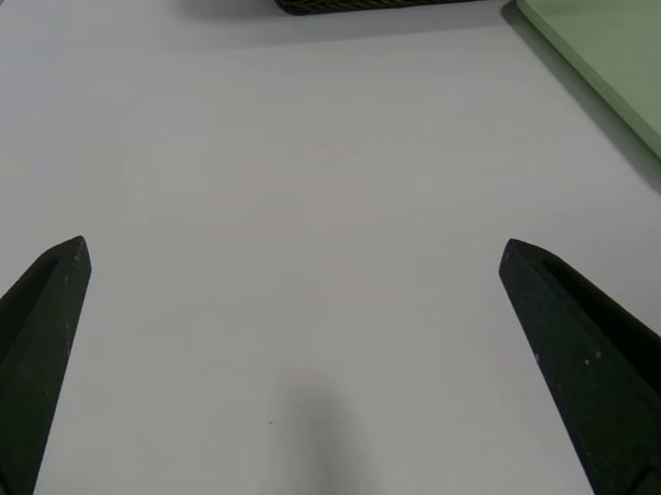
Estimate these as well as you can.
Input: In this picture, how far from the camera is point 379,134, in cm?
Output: Depth: 32.5 cm.
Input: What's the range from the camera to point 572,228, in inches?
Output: Roughly 10.5 in.
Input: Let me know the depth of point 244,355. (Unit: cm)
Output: 21.4 cm, roughly.
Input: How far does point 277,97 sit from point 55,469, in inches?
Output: My estimate is 10.1 in.
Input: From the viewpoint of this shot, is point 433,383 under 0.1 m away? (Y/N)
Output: N
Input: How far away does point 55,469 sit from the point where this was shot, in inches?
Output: Looks like 7.0 in.
